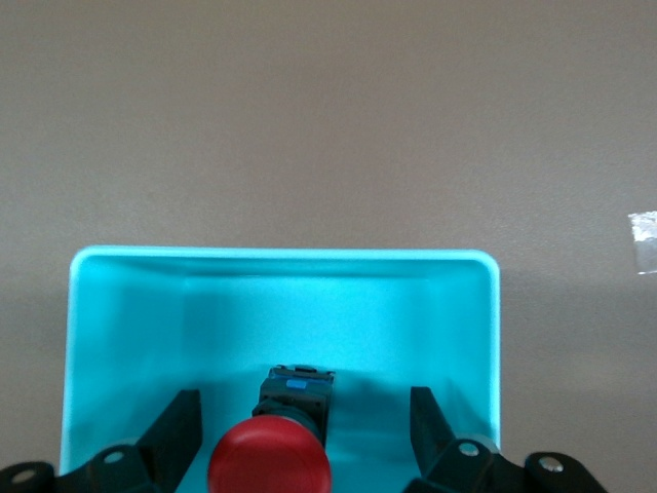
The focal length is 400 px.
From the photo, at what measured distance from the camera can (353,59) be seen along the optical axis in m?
0.207

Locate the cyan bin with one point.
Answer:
[134,308]

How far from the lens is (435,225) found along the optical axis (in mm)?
198

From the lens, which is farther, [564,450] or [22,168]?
[22,168]

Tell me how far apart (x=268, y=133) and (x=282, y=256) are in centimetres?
9.7

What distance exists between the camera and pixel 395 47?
0.206m

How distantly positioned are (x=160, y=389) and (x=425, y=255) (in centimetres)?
13.8

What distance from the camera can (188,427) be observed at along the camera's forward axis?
0.462ft

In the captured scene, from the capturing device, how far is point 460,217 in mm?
198

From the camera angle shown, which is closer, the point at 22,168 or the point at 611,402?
the point at 611,402

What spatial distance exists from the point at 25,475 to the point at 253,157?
0.154m

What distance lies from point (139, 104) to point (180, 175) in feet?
0.150

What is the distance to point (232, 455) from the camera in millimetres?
119

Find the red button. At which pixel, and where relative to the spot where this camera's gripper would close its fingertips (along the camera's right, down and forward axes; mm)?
(270,464), offset (-8, 2, -46)

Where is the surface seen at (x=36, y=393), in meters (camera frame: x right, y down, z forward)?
(-0.155, 0.075, 0.207)

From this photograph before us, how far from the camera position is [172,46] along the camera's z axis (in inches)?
8.39

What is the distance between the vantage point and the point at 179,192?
0.208 metres

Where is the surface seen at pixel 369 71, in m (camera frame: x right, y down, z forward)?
(0.019, -0.093, 0.206)
